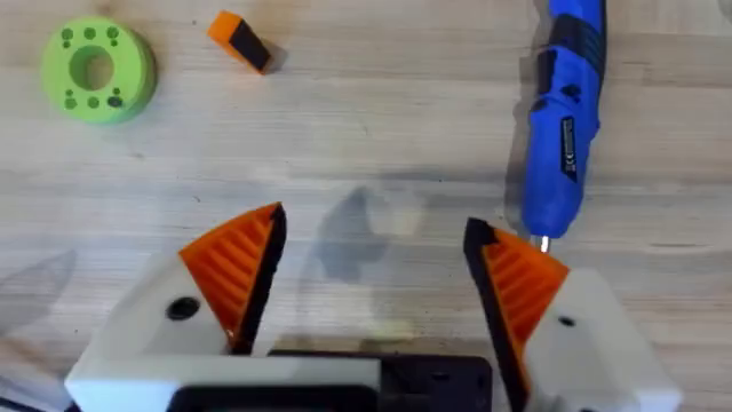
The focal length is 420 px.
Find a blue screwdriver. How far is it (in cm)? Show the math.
Pixel: (570, 61)
Edges: (530, 121), (598, 128)
Apparent span = sqrt((598 - 530)^2 + (128 - 121)^2) = 68 px
Physical span: about 5.2 cm
Distance = focal length * physical span / apparent span = 420 * 5.2 / 68 = 32.1 cm
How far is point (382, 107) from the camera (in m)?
0.366
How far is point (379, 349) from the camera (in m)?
0.372
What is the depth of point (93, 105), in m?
0.355
